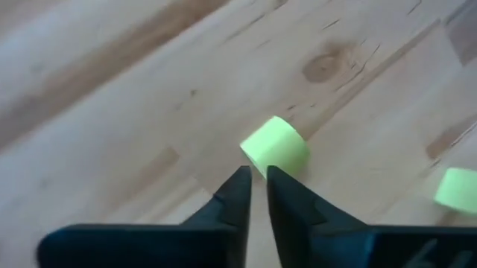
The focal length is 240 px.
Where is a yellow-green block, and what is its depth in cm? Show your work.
Position in the image: (273, 147)
Edge pixels: (259, 129), (297, 174)
Span in pixels = sqrt((297 - 259)^2 + (174 - 129)^2) = 59 px
Actual span: about 3.3 cm
Depth = focal length * actual span / span in pixels = 240 * 3.3 / 59 = 13.4 cm
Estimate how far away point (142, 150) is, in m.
0.13
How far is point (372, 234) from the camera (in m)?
0.04
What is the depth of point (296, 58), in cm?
15.2
